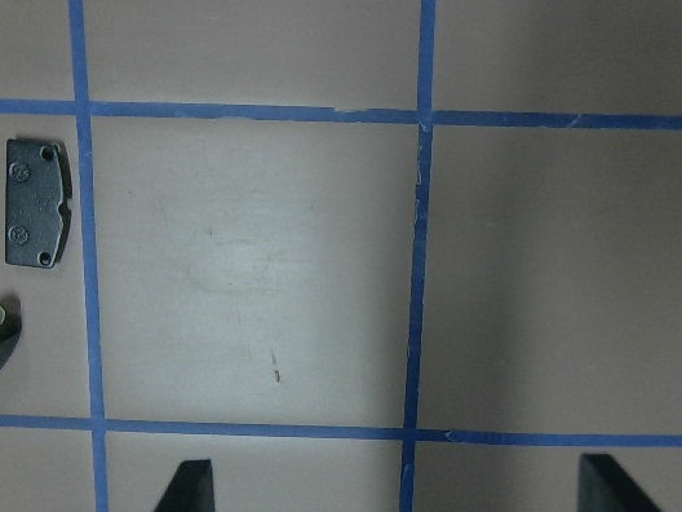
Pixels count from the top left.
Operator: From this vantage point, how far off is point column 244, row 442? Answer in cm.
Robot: 46.5
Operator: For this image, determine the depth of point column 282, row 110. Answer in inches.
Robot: 16.4
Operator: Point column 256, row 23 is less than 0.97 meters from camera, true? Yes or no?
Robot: yes
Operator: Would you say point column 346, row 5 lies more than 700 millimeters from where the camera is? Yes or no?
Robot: no
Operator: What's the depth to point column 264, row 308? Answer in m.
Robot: 0.444
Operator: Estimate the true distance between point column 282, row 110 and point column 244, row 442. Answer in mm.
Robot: 253
